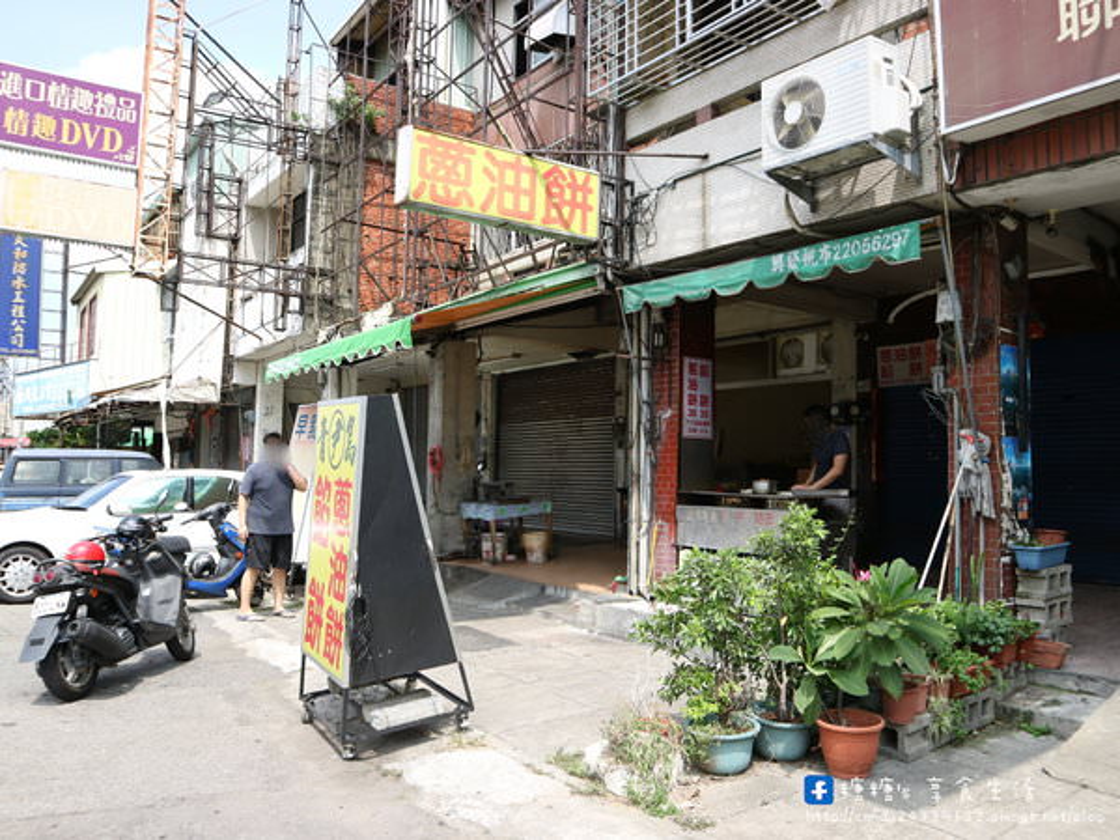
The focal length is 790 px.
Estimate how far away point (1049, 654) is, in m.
5.38
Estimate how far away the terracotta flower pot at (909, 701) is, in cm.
435.2
